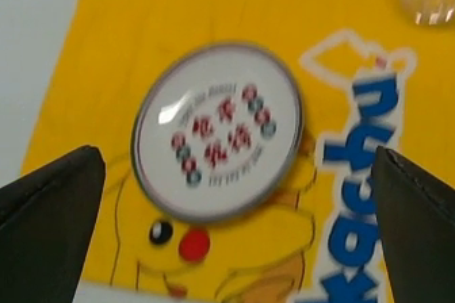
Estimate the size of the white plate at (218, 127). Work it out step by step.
Physical span ≈ 19.7 cm
Edges: (161, 207), (274, 56)
Span in pixels = √((274 - 161)² + (207 - 56)²) = 189 px
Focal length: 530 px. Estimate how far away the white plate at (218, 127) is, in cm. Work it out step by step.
Depth = focal length × physical span / span in pixels = 530 × 19.7 / 189 = 55.2 cm
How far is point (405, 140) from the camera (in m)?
0.491
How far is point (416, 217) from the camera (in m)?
0.110
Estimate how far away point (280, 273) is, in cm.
48.6
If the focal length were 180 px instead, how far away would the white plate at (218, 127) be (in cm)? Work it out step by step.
Depth = focal length × physical span / span in pixels = 180 × 19.7 / 189 = 18.8 cm
